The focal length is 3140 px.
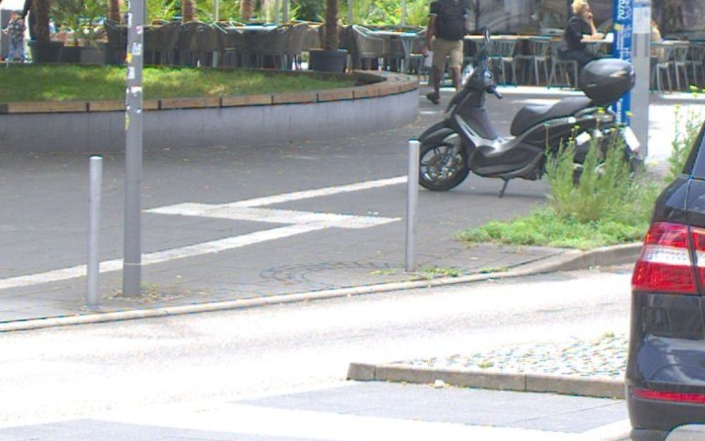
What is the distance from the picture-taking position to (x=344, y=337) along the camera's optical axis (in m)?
18.6

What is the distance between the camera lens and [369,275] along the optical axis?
22541 millimetres

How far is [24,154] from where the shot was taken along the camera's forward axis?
3071 cm

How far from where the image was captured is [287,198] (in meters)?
27.4

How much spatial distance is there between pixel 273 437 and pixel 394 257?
32.8 feet

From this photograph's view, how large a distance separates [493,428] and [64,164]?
16.5 m

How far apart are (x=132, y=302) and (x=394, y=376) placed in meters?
5.07

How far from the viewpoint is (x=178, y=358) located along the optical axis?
1727 cm

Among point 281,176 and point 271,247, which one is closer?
point 271,247

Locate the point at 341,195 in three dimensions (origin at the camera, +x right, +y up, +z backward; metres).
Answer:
(-0.10, 0.22, -28.01)

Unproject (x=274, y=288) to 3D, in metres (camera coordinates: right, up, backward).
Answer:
(-0.53, -0.46, -21.35)

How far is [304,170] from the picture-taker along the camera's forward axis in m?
30.5

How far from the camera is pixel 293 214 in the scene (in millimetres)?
26104

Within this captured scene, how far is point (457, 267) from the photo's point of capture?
23.0 meters

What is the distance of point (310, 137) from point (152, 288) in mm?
13954

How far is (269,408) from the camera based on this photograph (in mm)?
14597

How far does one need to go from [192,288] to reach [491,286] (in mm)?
2310

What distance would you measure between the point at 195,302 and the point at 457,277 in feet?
8.60

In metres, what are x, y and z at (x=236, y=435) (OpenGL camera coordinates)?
(-0.50, -0.92, -13.55)

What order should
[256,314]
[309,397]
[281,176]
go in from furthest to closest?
[281,176]
[256,314]
[309,397]

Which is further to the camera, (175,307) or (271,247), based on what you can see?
(271,247)

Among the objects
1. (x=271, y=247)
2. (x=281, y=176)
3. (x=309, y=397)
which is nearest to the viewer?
(x=309, y=397)
